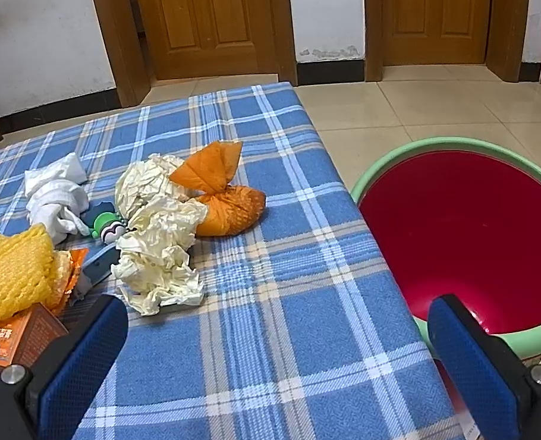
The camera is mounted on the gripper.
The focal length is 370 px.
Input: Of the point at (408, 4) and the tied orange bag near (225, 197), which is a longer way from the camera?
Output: The point at (408, 4), it's more distant.
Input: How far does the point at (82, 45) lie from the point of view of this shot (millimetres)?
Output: Depth: 1619 millimetres.
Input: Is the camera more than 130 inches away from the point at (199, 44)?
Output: No.
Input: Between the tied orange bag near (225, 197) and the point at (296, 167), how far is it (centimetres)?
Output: They're about 8.5 centimetres apart.
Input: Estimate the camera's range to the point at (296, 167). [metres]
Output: The point at (296, 167) sits about 0.320 metres away.
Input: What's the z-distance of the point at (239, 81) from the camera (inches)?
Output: Looks like 75.6 inches.
